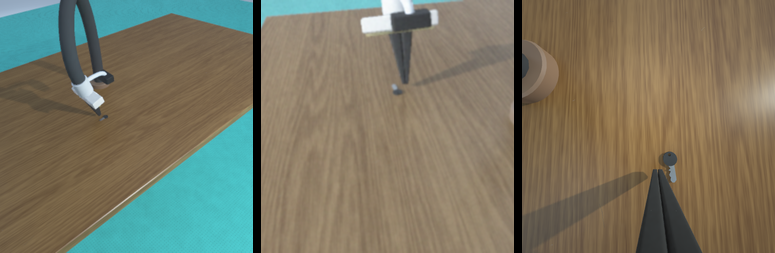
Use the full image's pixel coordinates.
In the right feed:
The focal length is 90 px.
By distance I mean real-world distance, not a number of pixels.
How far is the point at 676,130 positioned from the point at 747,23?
193 mm

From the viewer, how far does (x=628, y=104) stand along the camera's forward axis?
5.44 inches

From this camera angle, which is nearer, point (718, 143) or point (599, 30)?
point (718, 143)

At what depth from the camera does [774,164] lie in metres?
0.122

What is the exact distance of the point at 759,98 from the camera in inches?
5.10

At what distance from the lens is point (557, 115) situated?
0.143 m

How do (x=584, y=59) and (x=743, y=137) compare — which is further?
(x=584, y=59)

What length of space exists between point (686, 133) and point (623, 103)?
0.326 feet

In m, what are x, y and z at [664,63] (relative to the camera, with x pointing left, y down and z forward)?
(-0.023, -0.094, 0.141)

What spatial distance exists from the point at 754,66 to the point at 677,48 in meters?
0.113

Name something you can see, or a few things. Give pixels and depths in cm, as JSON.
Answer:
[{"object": "key", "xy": [671, 164], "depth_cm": 12.5}]

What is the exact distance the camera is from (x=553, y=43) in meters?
0.153

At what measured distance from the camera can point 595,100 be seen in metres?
0.141

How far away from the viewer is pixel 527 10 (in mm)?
162

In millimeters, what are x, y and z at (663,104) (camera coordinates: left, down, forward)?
(-21, -31, 136)

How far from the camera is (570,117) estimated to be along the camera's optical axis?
0.141 metres

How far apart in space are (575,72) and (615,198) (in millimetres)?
196
